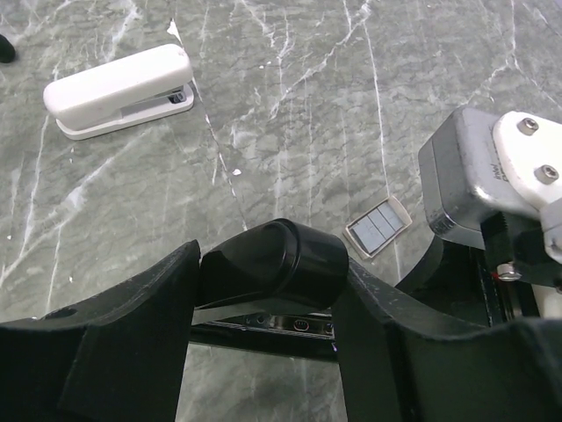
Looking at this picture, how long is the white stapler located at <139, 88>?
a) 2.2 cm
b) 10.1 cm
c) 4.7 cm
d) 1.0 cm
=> b
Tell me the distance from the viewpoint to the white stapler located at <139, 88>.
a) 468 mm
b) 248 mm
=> b
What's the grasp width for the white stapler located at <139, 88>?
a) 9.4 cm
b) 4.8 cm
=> b
